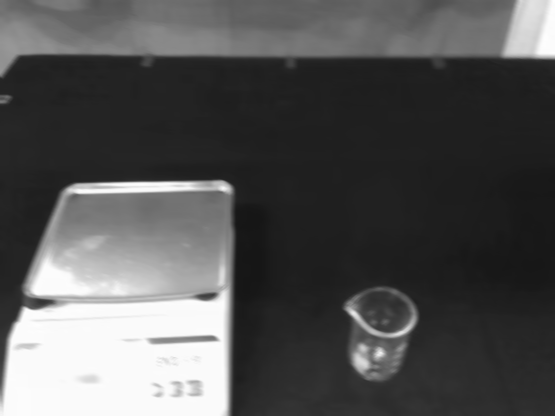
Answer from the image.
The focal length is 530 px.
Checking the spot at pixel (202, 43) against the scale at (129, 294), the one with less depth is the scale at (129, 294).
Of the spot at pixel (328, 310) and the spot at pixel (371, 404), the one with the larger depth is the spot at pixel (328, 310).
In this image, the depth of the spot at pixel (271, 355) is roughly 20.2 in.
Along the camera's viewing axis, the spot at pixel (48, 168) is 28.5 in out.
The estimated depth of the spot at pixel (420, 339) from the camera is 20.8 in.
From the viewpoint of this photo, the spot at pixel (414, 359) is 20.1 in away.
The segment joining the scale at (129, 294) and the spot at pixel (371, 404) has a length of 9.4 in.
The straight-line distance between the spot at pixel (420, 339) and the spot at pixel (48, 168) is 20.7 in.
